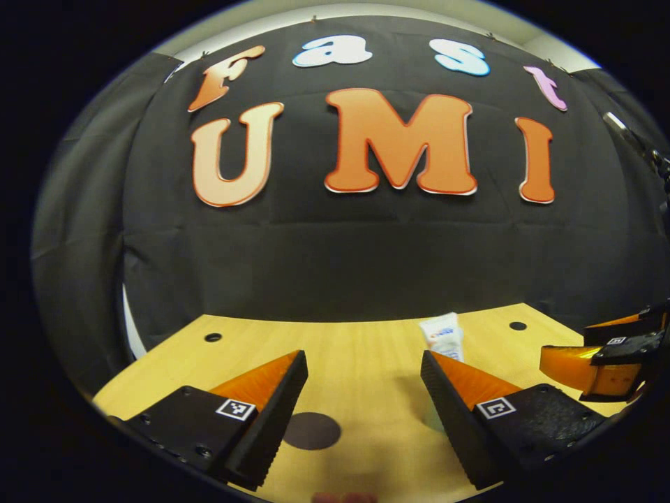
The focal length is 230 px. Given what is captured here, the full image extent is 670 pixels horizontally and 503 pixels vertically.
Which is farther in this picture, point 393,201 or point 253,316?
point 253,316

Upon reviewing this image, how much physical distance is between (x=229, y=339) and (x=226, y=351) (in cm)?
5.8

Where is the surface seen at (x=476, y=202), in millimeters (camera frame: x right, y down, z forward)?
(365, -150, 489)

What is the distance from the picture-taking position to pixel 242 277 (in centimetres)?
60.4

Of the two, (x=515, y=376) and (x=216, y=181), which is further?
(x=216, y=181)

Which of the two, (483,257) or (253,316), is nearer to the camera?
(483,257)

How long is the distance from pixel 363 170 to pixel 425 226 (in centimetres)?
22.1

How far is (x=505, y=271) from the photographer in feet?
1.74

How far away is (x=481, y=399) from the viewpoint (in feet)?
0.22

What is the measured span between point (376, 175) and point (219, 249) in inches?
18.98

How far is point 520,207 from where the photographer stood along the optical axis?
1.541 feet

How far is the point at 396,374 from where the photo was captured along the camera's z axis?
36.3cm

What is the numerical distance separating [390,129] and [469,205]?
297 millimetres

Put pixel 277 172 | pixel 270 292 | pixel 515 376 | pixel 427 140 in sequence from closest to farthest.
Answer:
pixel 515 376
pixel 427 140
pixel 277 172
pixel 270 292

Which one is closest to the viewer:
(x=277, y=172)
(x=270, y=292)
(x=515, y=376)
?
(x=515, y=376)

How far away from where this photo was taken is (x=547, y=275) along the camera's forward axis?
511mm

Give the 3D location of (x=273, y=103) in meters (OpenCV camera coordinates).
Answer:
(-0.184, -0.457, 0.469)

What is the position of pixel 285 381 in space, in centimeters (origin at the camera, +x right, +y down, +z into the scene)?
(-3.0, 8.2, 10.5)

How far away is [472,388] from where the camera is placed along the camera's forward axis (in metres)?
0.08

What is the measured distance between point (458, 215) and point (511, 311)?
0.40 metres

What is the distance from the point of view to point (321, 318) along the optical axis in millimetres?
620

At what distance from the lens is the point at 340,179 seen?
0.51 metres

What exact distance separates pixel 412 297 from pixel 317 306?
0.27 meters
